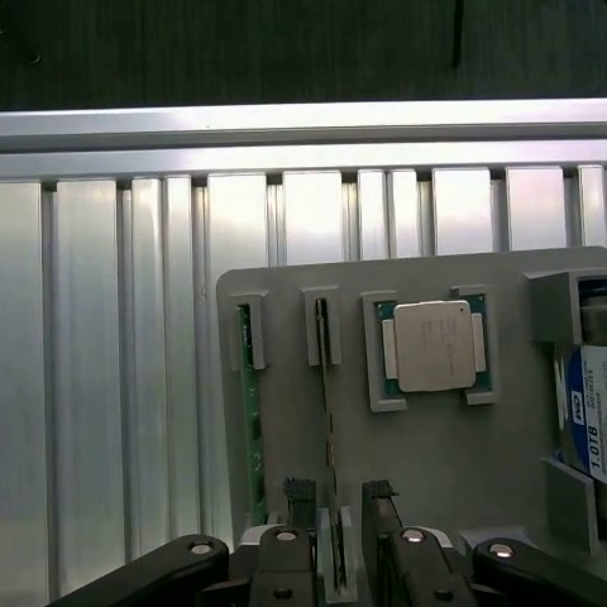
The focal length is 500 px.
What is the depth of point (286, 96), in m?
1.115
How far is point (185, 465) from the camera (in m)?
0.258
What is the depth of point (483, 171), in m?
0.266
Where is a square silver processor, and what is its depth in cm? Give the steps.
Location: (433, 329)
Opposite edges: (431, 301), (437, 389)
Size in the image = sqrt((437 - 431)^2 + (389 - 301)^2) = 88 px
Real size ≈ 4.3 cm
Distance from the camera = focal length * real size / size in the image = 500 * 4.3 / 88 = 24.4 cm
